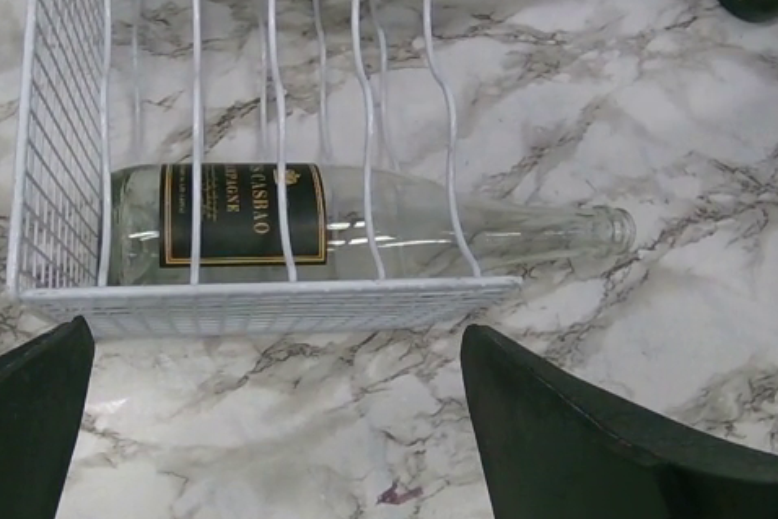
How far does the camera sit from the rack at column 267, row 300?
about 25.8 cm
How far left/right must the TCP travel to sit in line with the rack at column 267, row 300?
left by 0.8 cm
